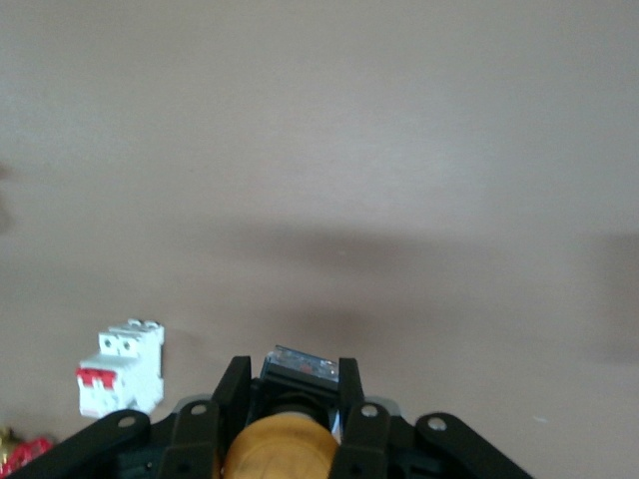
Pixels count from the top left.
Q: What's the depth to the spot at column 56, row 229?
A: 36.2 centimetres.
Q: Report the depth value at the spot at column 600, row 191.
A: 31.3 centimetres.
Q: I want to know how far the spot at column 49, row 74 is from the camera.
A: 34.7 centimetres.
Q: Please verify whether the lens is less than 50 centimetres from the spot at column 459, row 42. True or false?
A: True.
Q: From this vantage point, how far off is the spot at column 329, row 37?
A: 32.0 centimetres.
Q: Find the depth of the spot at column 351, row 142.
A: 32.7 centimetres.
